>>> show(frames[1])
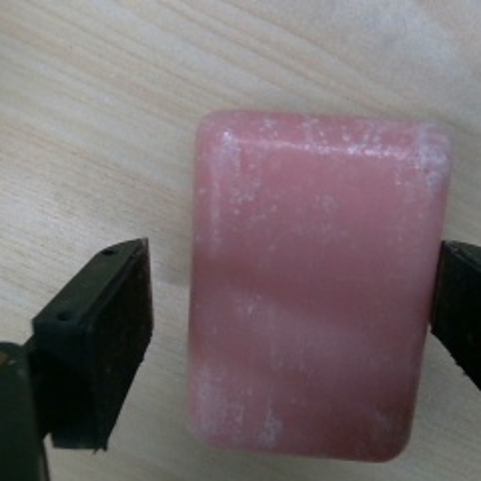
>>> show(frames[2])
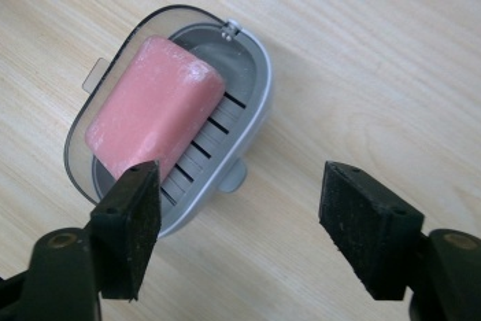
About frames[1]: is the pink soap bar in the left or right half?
right
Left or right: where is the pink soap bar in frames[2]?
left
